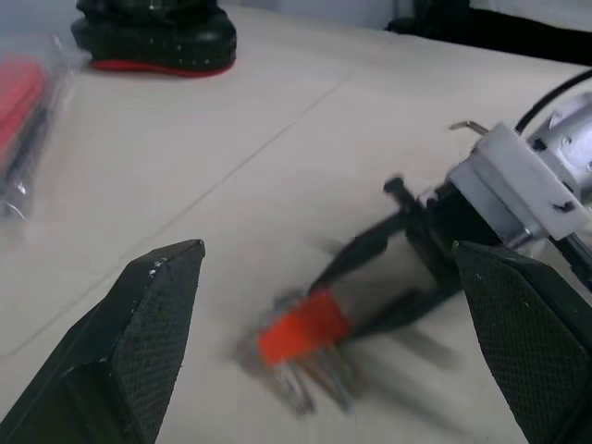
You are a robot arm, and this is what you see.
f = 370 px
Can you tell how far the spot at (29, 218) is from the camera?
Options: 0.15m | 0.26m

0.26m

Give me the depth of the spot at (296, 232).
Options: 0.26m | 0.06m | 0.53m | 0.12m

0.26m

What is the depth value of the spot at (489, 165)?
Options: 0.22m | 0.15m

0.15m

I'm trying to figure out how much farther back the spot at (537, 149) is than the spot at (112, 319). Any idea?
Options: 0.19m | 0.09m | 0.04m | 0.02m

0.09m

The spot at (428, 355) — depth?
Options: 0.05m | 0.10m | 0.19m | 0.36m

0.19m

i need the depth for the spot at (308, 395)
Options: 0.06m | 0.30m | 0.10m | 0.18m

0.18m

The spot at (537, 149) from the spot at (428, 355), distance?
Options: 0.54m | 0.11m | 1.18m | 0.24m

0.11m

Report the point-to-point distance between the spot at (308, 395) and the spot at (296, 232).
Options: 0.11m | 0.21m | 0.39m

0.11m

